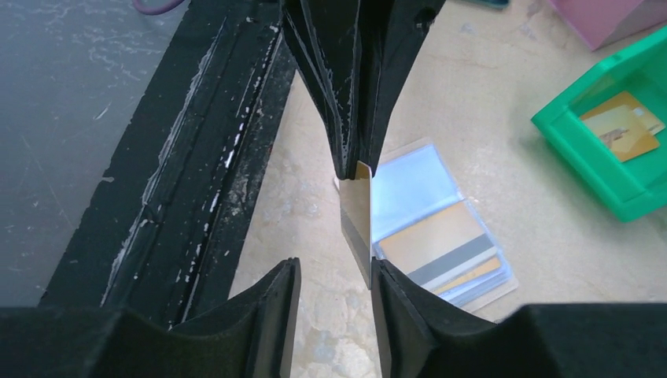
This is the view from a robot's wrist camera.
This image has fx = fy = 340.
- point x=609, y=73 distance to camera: 293 millimetres
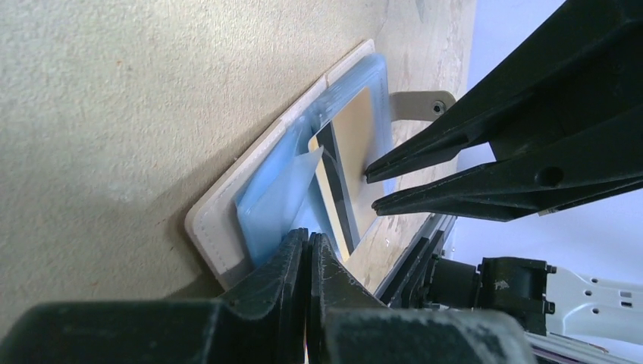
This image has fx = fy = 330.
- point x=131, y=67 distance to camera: 82 millimetres
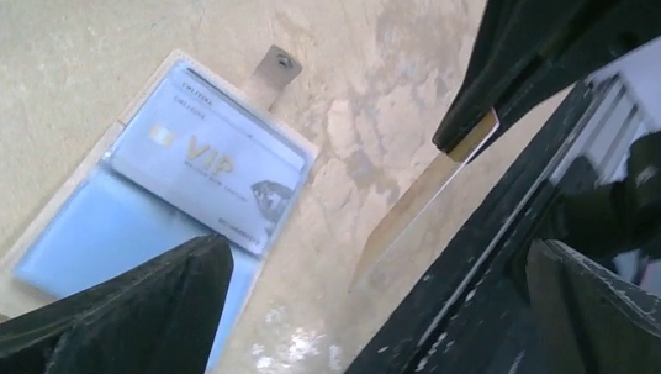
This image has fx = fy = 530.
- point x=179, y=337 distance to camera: 121 millimetres
